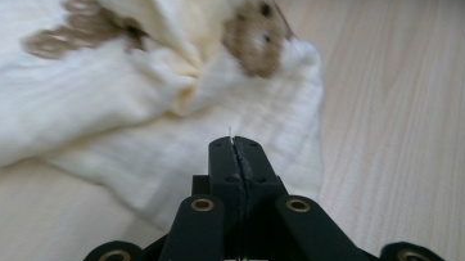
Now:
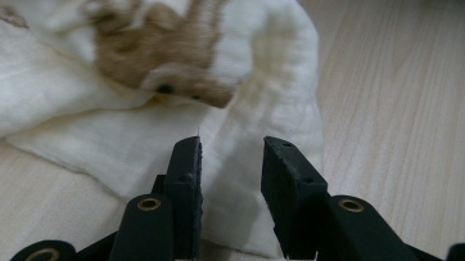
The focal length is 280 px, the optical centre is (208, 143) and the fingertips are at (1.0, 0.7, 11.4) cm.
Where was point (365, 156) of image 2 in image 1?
[357, 172]
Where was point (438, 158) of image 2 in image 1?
[427, 173]
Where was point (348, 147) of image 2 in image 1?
[341, 164]
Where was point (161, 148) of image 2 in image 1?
[171, 165]
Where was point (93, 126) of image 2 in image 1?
[111, 144]
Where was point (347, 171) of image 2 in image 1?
[340, 187]
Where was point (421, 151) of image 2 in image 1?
[411, 166]
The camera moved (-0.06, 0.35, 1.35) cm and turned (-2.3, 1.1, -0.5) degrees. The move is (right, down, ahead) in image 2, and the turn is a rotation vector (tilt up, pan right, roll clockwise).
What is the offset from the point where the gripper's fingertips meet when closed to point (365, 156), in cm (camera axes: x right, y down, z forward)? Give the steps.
Same point in image 1: (357, 172)
Lens distortion: small
Corrected for the turn = (357, 172) rotated by (2.3, -1.1, 0.5) degrees = (349, 162)
Shift in x = 349 - 365 = -16 px
Pixels from centre = 349 - 208 = 141 px
Depth = (focal length · move right - pixels from centre · move ahead) / shift = (280 · (-0.06) - 141 · 1.35) / (-16) = (-16.8 - 190.35) / (-16) = -207.15 / (-16) = 12.9 cm
Right of the camera = (x - centre x) · depth / focal length = (365 - 208) · 12.9 / 280 = 7.2 cm
Down from the camera = (y - centre y) · depth / focal length = (156 - 143) · 12.9 / 280 = 0.6 cm
From the fingertips = (right, down, depth) - fingertips = (7.2, 0.6, 12.9) - (1.0, 0.7, 11.4) = (6.2, -0.1, 1.5) cm
Would the fingertips close on that exact spot? no
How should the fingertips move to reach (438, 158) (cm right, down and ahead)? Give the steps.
Same point in image 1: (427, 173)
Lens distortion: small
Corrected for the turn = (427, 173) rotated by (2.3, -1.1, 0.5) degrees = (417, 163)
Shift in x = 417 - 438 = -21 px
Pixels from centre = 417 - 208 = 209 px
Depth = (focal length · move right - pixels from centre · move ahead) / shift = (280 · (-0.06) - 209 · 1.35) / (-21) = (-16.8 - 282.15) / (-21) = -298.95 / (-21) = 14.2 cm
Right of the camera = (x - centre x) · depth / focal length = (438 - 208) · 14.2 / 280 = 11.7 cm
Down from the camera = (y - centre y) · depth / focal length = (158 - 143) · 14.2 / 280 = 0.8 cm
From the fingertips = (right, down, depth) - fingertips = (11.7, 0.8, 14.2) - (1.0, 0.7, 11.4) = (10.7, 0.1, 2.8) cm
Would the fingertips close on that exact spot? no
